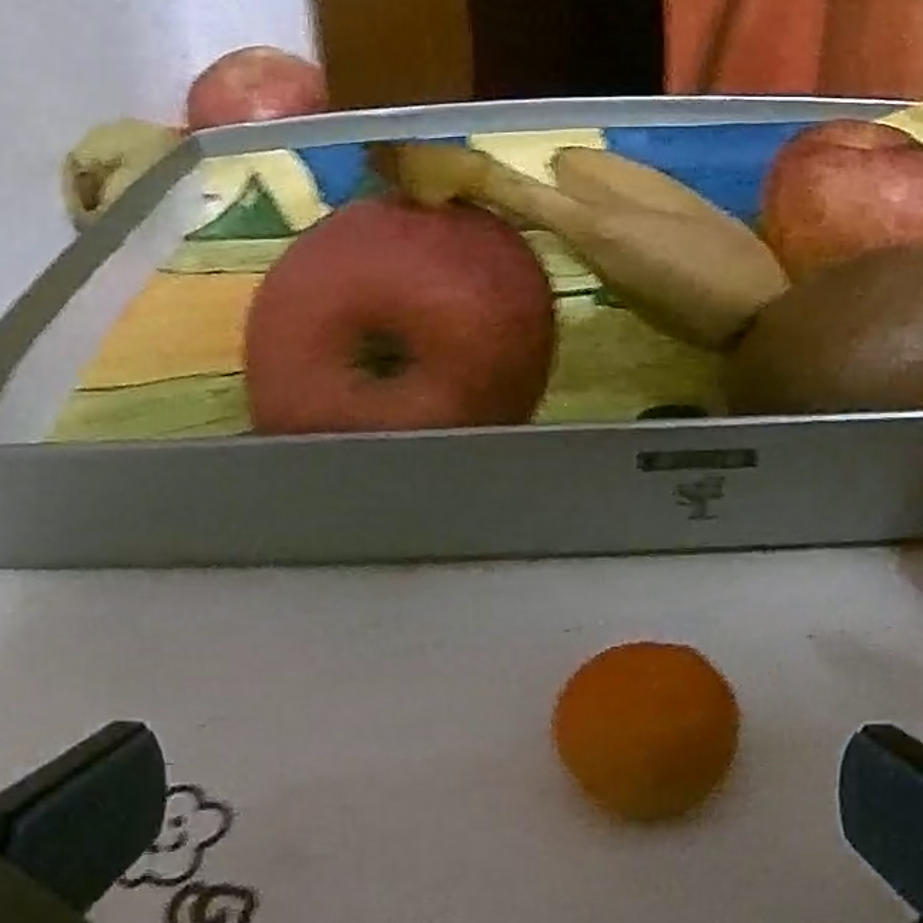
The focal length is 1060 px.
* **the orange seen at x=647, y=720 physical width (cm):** 3
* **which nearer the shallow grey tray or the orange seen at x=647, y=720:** orange
